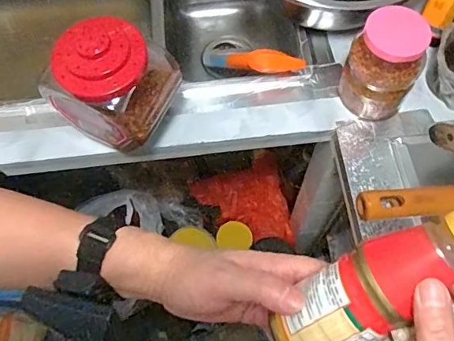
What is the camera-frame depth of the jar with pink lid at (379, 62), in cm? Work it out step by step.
Edge pixels: (414, 10), (353, 114)
Real size parallel to the image plane ≈ 18.3 cm
Size in the image = sqrt((414 - 353)^2 + (114 - 10)^2) = 121 px
Focal length ≈ 460 px
Distance = focal length * real size / size in the image = 460 * 18.3 / 121 = 69.6 cm
